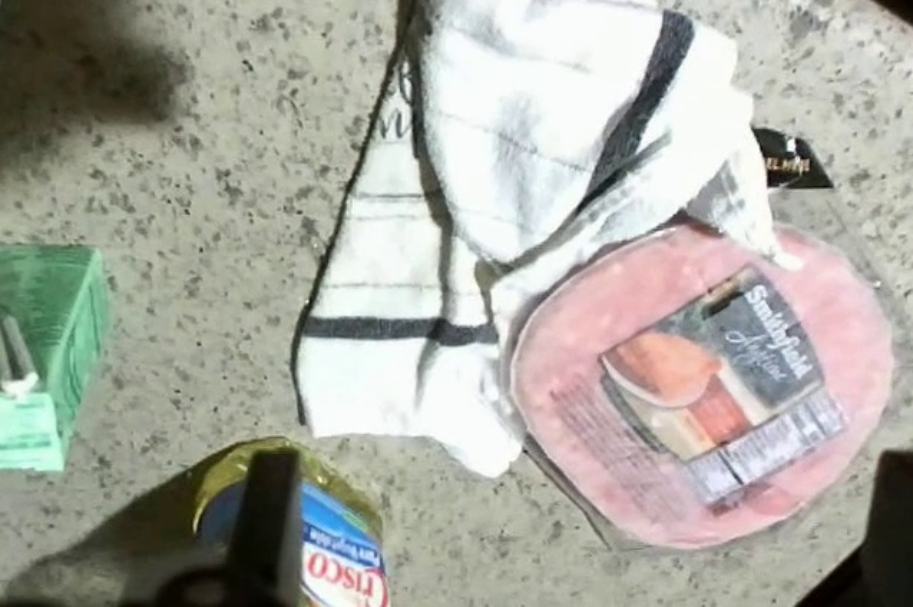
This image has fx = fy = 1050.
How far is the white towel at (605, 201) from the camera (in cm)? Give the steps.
Real size: about 17.9 cm
Edges: (364, 140), (780, 246)
Size in the image = sqrt((780 - 364)^2 + (246 - 140)^2) = 429 px
Depth = focal length * real size / size in the image = 1050 * 17.9 / 429 = 43.8 cm
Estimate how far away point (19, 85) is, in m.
0.438
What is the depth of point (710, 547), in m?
0.613
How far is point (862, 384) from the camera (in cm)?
52.9
